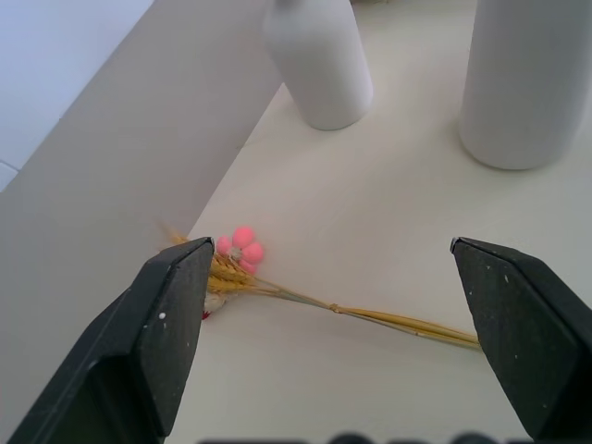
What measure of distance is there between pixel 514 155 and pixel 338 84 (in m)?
0.15

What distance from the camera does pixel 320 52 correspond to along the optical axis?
0.28 meters

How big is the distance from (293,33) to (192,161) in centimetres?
19.7

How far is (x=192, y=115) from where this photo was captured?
453mm

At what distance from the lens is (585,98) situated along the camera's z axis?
228 mm

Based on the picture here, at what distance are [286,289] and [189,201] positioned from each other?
16.1 centimetres

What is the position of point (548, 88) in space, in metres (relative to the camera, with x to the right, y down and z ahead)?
(0.145, -0.078, 0.206)

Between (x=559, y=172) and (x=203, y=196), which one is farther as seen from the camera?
(x=203, y=196)

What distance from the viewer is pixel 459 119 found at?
11.96 inches

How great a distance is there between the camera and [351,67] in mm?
311

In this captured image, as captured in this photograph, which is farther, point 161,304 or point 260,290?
point 260,290

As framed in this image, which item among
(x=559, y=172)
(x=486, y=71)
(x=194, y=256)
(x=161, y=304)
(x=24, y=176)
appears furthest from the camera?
(x=24, y=176)

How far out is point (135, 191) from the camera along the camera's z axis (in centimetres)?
43.3

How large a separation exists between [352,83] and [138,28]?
495 millimetres

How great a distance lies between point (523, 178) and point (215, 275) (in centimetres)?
24.8

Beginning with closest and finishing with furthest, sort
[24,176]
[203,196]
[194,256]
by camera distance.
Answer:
1. [194,256]
2. [203,196]
3. [24,176]

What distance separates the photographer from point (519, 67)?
199mm

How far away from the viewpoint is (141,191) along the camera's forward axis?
16.90 inches

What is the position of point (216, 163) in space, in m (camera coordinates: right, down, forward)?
(-0.086, -0.066, 0.400)

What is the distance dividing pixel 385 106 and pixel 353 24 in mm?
80

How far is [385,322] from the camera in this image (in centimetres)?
24.9

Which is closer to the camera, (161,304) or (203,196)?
(161,304)

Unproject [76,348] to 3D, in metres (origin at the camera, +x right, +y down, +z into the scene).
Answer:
(-0.036, 0.021, 0.060)
